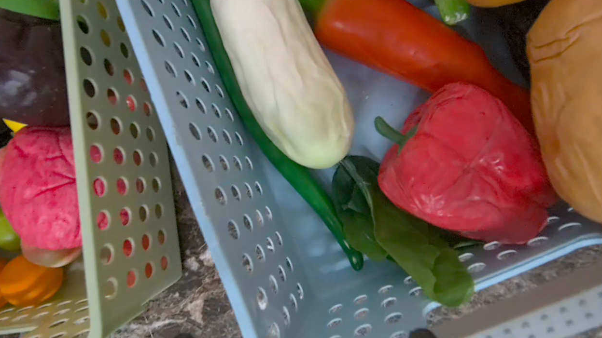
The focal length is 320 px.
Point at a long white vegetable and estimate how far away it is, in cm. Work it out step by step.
Position in the image: (289, 83)
Endpoints: (236, 75), (313, 36)
Size in pixels = sqrt((313 - 236)^2 + (75 - 36)^2) = 86 px
True size ≈ 4.5 cm
Distance from the camera = focal length * true size / size in pixels = 320 * 4.5 / 86 = 16.7 cm
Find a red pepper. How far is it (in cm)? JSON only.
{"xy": [463, 171], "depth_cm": 13.9}
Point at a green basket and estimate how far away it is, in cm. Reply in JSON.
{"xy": [105, 294], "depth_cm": 14.4}
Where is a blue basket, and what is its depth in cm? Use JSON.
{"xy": [327, 320], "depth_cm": 16.4}
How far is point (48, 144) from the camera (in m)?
0.164
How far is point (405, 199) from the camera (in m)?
0.144
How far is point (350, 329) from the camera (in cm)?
14.8
